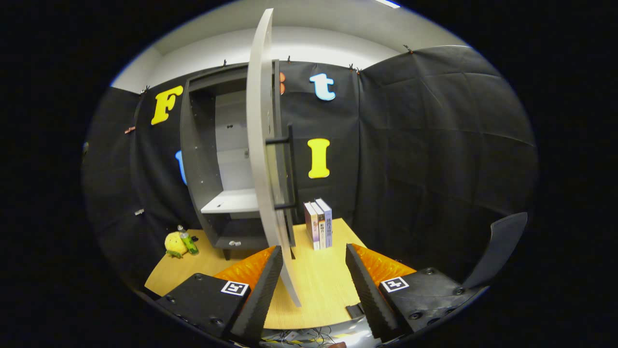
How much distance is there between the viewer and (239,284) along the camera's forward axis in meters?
0.061

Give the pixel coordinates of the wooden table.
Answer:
[323, 284]

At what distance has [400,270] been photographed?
0.075m

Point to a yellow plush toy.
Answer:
(173, 243)

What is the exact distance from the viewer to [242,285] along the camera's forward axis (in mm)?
61

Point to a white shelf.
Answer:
(231,200)

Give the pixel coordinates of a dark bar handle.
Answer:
(293,168)

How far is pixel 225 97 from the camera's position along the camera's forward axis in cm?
30.4

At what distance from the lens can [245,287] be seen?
0.059m

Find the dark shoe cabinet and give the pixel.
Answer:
[197, 159]

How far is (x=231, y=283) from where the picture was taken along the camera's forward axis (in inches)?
2.35
